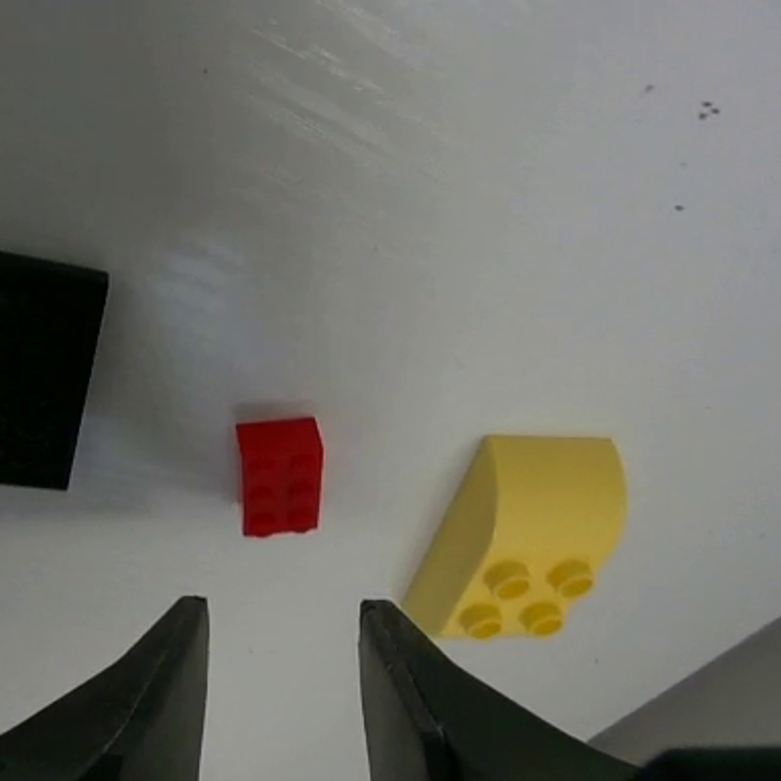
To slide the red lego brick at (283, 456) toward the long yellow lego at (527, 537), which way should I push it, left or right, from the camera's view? right
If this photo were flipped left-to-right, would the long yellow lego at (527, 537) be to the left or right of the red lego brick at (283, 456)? left
